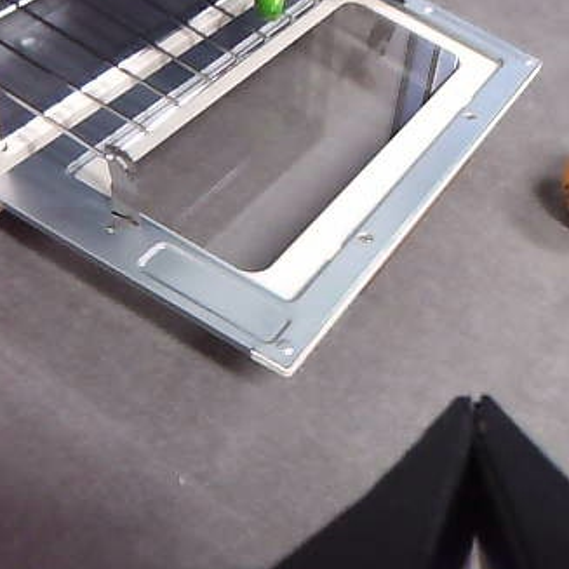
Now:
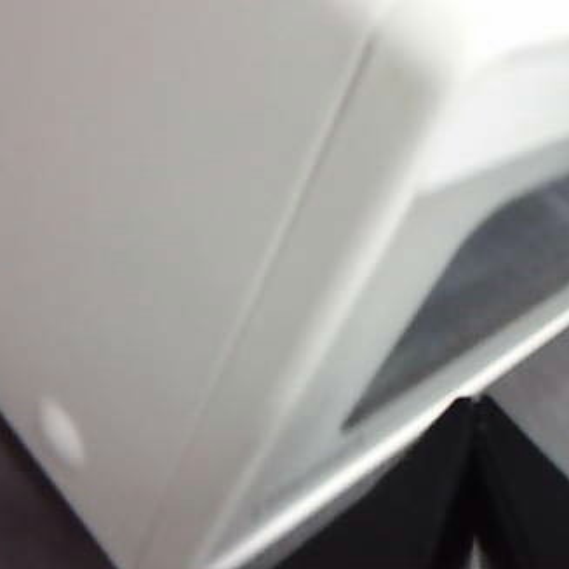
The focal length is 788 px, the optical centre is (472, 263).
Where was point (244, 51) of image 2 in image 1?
out of view
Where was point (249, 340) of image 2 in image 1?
out of view
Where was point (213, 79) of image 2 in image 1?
out of view
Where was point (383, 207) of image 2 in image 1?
out of view
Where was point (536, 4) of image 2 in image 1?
out of view
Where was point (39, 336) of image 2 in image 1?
out of view
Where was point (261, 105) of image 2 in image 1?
out of view
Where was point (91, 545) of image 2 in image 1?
out of view
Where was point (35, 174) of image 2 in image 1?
out of view
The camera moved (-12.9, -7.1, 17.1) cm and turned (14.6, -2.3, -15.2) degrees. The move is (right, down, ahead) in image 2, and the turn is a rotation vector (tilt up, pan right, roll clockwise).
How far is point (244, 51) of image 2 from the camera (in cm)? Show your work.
Match in image 1: out of view, so can't triangulate
Estimated depth ≈ 11.3 cm
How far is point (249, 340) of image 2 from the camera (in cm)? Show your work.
Match in image 1: out of view, so can't triangulate
Estimated depth ≈ 13.6 cm
